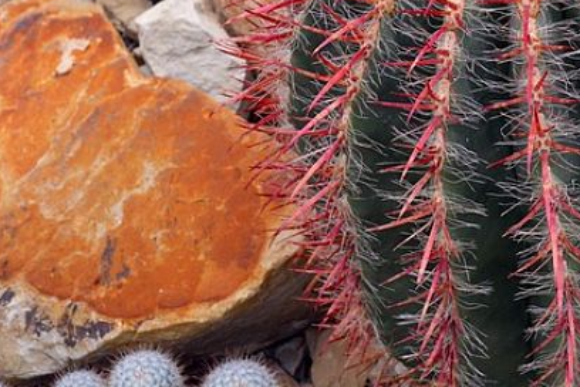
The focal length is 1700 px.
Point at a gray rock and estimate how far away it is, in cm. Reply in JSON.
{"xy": [188, 46], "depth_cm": 117.1}
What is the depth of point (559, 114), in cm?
80.1
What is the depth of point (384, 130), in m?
0.832
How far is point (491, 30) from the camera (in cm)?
80.9
